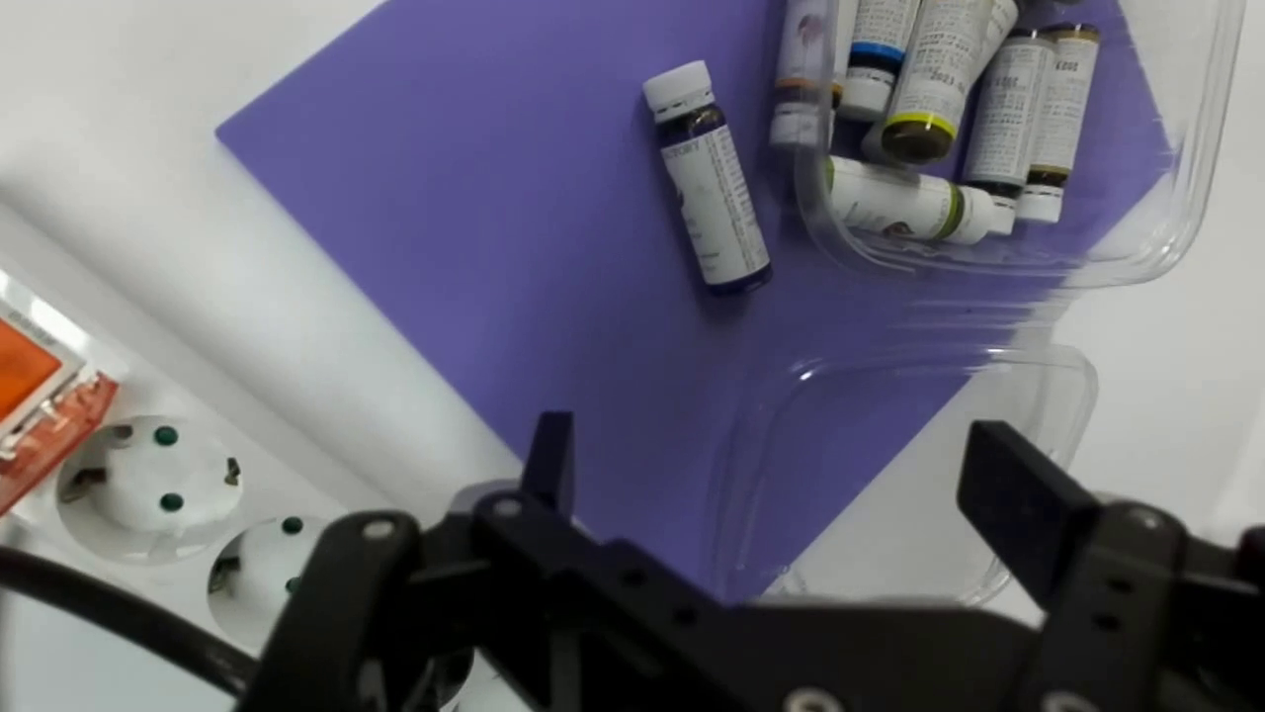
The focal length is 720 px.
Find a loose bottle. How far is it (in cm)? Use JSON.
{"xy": [707, 183], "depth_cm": 23.9}
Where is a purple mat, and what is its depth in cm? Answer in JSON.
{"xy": [474, 177], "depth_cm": 23.4}
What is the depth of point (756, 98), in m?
0.266
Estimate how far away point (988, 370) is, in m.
0.337
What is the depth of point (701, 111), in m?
0.235
